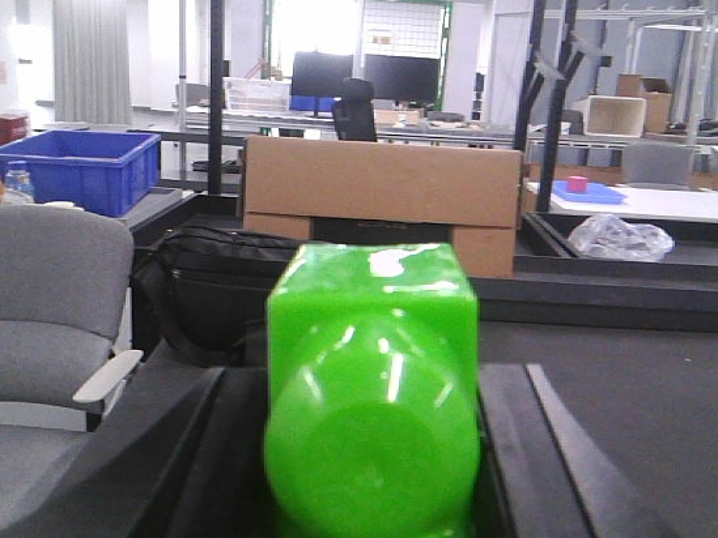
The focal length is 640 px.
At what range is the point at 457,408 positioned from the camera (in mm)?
86

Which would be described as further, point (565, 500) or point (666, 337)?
point (666, 337)

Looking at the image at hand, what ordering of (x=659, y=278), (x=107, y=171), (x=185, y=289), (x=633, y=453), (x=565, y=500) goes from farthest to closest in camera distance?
1. (x=107, y=171)
2. (x=659, y=278)
3. (x=185, y=289)
4. (x=633, y=453)
5. (x=565, y=500)

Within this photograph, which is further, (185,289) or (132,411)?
(185,289)

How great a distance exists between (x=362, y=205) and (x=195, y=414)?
3.070 feet

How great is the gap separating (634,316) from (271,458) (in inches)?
43.00

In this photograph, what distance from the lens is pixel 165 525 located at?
76 mm

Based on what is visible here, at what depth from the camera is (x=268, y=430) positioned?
8.8 centimetres

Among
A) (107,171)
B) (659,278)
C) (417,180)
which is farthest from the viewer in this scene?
(107,171)

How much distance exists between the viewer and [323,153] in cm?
100.6

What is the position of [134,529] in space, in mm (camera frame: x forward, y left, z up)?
(69, 23, -27)

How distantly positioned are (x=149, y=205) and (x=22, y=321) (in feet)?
1.667

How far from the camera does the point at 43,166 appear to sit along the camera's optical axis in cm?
145.3

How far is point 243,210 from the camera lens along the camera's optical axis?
107.2 centimetres

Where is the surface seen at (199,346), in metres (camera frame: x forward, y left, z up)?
(0.890, 0.216, -0.105)

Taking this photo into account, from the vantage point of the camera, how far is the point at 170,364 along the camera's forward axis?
0.886 m

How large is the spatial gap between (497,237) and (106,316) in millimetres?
741

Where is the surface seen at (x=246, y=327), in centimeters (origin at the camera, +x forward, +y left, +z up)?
(80.8, 13.9, -7.1)

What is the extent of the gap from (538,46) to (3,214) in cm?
141.8

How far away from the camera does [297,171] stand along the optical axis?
1.009m

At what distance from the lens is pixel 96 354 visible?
123.6 cm

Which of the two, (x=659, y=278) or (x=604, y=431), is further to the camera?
(x=659, y=278)

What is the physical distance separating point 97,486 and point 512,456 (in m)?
0.050
